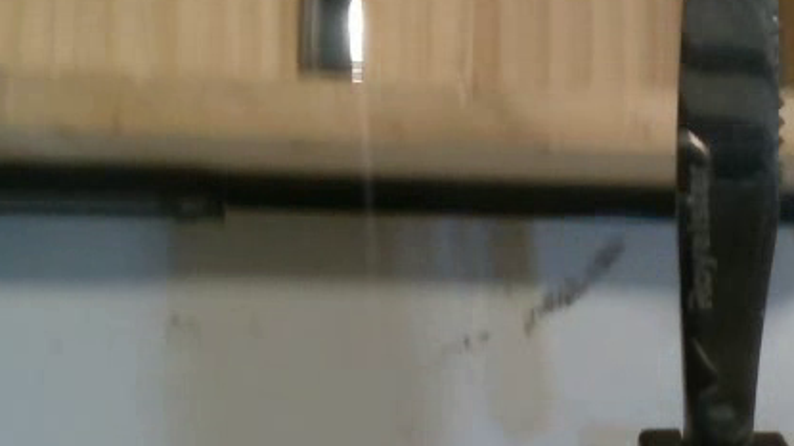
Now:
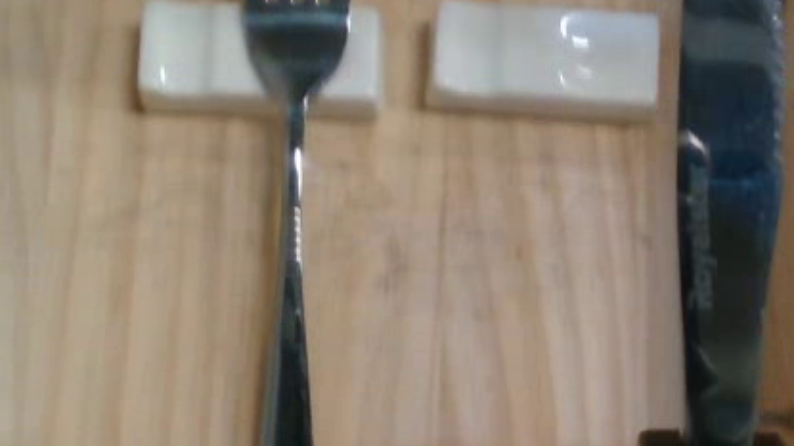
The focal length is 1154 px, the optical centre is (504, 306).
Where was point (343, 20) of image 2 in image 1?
out of view
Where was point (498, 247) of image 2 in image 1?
out of view
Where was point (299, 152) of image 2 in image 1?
out of view
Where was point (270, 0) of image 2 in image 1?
out of view
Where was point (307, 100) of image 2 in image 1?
out of view
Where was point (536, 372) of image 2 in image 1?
out of view
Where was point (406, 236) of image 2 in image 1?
out of view
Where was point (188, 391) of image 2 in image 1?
out of view
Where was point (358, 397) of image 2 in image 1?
out of view
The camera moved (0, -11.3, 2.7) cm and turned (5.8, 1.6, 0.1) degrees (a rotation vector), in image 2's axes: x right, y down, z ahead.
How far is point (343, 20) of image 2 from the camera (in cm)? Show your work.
Match in image 1: out of view, so can't triangulate
Depth by eye ~ 36.8 cm
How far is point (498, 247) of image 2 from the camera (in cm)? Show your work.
Match in image 1: out of view, so can't triangulate
Depth by eye ~ 38.1 cm
